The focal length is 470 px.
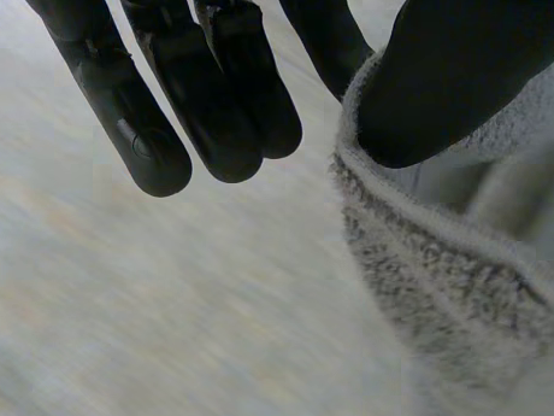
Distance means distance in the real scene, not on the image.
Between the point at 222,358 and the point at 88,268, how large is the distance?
0.552ft

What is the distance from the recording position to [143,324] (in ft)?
1.629

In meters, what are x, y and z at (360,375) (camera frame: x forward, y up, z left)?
(0.510, -0.179, -0.090)

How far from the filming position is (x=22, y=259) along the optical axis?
494mm

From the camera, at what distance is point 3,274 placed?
491mm

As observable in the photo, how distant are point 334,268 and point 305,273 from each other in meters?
0.033

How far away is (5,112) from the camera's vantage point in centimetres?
51.1

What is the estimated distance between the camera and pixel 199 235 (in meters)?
0.513

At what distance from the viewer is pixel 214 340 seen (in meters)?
0.501

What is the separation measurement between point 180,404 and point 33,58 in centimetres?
40.6

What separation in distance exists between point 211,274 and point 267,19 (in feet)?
0.996

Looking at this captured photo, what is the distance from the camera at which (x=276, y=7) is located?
1.826ft

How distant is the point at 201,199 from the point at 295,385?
0.221m

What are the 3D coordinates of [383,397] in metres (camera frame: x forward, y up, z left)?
(0.509, -0.202, -0.114)

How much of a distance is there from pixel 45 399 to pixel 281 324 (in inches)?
9.68

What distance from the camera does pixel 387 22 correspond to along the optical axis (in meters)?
0.569

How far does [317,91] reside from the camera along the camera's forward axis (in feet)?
1.796

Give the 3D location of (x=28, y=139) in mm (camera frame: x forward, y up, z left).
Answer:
(510, 74, 268)
